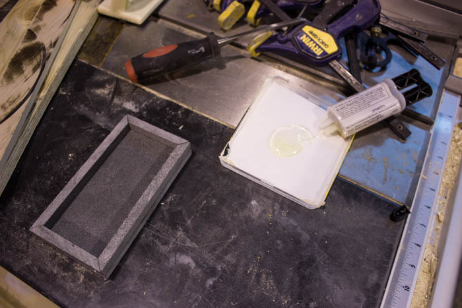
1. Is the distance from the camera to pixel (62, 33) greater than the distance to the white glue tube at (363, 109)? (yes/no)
yes
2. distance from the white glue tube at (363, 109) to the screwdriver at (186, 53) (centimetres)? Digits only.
21.1
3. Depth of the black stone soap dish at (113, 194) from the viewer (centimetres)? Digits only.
37.2
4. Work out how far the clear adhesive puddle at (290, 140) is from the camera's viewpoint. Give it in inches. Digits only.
15.8
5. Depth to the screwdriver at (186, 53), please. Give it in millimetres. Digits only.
415
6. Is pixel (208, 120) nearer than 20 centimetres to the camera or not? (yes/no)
no
